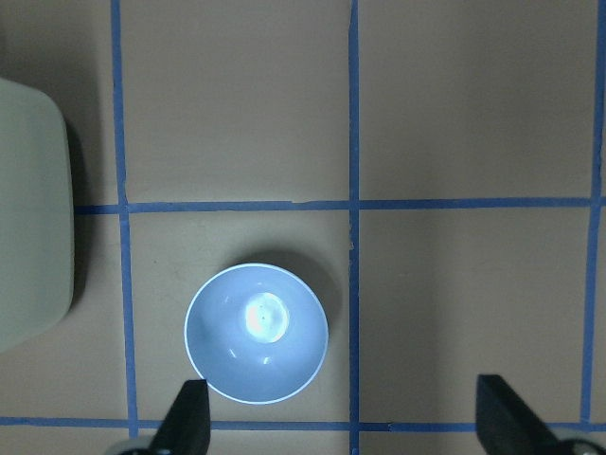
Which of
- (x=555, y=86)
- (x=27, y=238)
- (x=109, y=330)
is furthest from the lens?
(x=109, y=330)

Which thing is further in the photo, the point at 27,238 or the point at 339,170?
the point at 339,170

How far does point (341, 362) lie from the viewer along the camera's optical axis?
469 mm

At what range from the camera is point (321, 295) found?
1.522 ft

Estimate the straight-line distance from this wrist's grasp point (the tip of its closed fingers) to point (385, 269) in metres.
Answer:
0.304

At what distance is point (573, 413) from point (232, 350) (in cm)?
36.4

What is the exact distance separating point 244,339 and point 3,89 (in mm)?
317

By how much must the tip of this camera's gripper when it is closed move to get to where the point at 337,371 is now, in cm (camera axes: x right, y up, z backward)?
(2.2, -9.4, -31.0)

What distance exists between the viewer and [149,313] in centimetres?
47.2

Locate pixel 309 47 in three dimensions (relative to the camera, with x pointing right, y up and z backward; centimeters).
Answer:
(0.4, 18.1, -43.9)

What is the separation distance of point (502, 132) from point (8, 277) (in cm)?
46.7

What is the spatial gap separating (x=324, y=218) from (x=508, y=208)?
0.612ft

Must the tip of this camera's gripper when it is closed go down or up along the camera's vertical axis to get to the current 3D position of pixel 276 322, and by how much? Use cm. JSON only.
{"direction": "down", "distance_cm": 4.1}

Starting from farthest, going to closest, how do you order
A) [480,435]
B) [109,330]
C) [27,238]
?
[109,330]
[27,238]
[480,435]

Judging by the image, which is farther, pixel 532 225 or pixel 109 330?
pixel 109 330

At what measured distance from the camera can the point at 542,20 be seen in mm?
427

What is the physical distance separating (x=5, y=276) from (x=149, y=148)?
0.582ft

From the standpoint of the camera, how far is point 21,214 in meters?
0.372

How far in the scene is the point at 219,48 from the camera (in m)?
0.443

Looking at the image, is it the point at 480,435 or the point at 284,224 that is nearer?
the point at 480,435

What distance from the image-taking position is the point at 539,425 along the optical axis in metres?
0.113

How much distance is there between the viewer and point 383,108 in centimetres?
44.0

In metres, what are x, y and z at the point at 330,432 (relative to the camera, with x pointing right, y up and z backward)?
(0.028, -0.221, -0.476)

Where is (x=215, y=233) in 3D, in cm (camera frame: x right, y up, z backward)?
(-9.5, -0.5, -46.1)

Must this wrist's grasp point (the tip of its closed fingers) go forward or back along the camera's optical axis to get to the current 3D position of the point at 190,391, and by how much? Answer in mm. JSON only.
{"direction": "back", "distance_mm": 25}

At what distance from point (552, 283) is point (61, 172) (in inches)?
19.84

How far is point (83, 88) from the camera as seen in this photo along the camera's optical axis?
45.2 cm
